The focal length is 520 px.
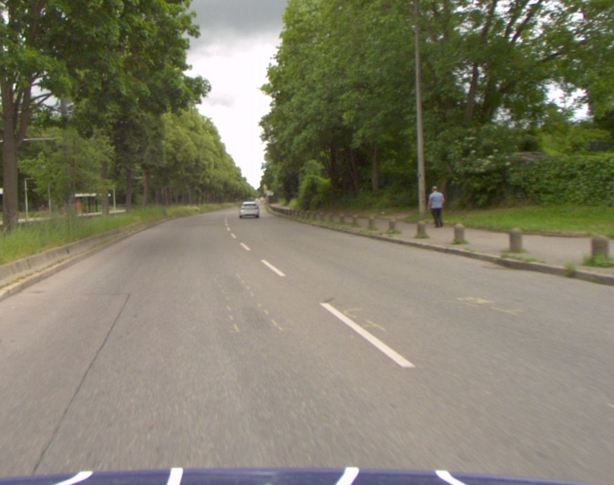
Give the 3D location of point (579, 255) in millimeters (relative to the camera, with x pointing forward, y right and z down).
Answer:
(14011, 5898, 241)

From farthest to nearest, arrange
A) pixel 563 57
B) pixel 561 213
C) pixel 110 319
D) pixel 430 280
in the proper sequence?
1. pixel 563 57
2. pixel 561 213
3. pixel 430 280
4. pixel 110 319

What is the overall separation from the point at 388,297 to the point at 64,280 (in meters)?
6.70

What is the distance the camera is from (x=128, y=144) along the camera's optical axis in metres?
29.8

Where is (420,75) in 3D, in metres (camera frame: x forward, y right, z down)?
(26.54, 4.97, -8.02)

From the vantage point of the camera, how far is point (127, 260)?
47.5ft

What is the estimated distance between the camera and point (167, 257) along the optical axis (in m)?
15.4

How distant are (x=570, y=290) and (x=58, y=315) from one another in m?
8.68

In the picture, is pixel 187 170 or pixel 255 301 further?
pixel 187 170

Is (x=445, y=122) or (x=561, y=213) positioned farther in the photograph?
(x=445, y=122)

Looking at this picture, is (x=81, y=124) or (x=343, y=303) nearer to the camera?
(x=343, y=303)

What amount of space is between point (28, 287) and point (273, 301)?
472cm

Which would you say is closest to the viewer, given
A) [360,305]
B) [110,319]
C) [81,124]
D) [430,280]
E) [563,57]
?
[110,319]

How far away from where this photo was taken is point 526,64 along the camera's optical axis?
24.6 m

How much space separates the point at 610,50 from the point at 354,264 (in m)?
14.5

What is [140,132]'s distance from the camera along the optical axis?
3053 centimetres

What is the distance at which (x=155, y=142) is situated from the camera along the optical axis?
32917 mm

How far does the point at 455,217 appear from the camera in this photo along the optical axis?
27.9 m

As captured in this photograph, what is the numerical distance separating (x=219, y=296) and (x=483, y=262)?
7.04 m

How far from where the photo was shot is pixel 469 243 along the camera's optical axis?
56.6ft

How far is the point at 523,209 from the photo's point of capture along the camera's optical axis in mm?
25634

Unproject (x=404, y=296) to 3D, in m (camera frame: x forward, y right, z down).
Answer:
(9.58, 1.47, 0.89)

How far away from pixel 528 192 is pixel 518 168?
115cm
